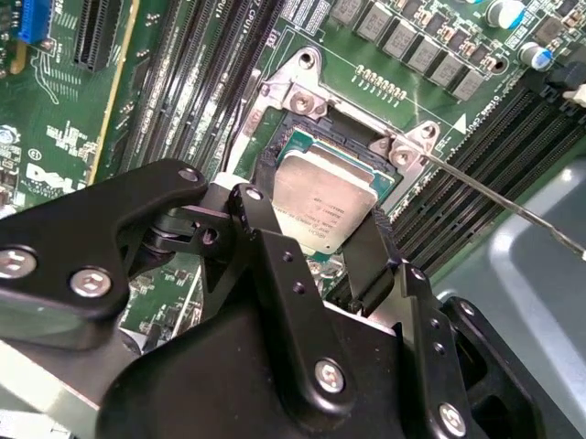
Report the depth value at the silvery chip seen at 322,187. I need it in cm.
14.5 cm.
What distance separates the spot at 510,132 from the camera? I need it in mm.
142 mm.
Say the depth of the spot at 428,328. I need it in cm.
9.2 cm.
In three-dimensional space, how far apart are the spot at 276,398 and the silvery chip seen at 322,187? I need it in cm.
9.4 cm.
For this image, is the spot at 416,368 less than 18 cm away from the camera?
Yep.
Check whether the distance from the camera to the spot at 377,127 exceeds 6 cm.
Yep.
